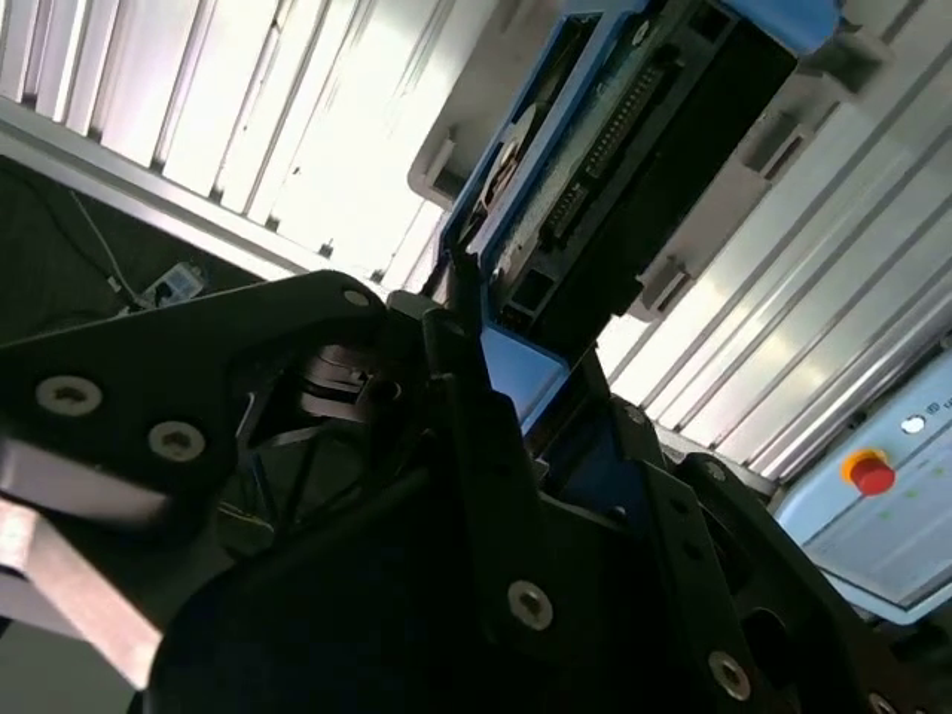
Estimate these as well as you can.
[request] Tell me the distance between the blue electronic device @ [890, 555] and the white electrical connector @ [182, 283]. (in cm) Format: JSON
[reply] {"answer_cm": 132.6}
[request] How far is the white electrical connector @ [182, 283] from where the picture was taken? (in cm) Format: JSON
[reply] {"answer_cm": 130.1}
